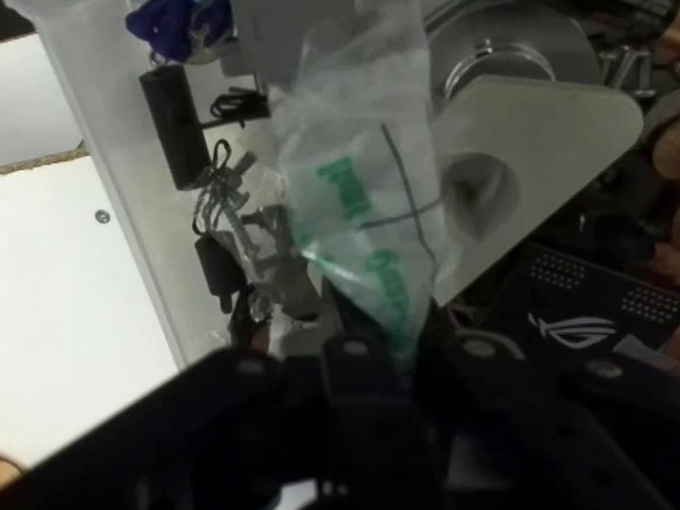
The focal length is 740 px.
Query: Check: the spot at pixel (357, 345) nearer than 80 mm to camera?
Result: No.
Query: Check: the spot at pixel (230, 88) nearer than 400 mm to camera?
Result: Yes.
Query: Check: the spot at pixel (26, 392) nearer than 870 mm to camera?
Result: Yes.
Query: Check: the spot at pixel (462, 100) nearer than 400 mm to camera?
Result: Yes.
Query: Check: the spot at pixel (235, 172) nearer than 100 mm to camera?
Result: No.
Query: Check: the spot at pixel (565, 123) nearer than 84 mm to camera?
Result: No.
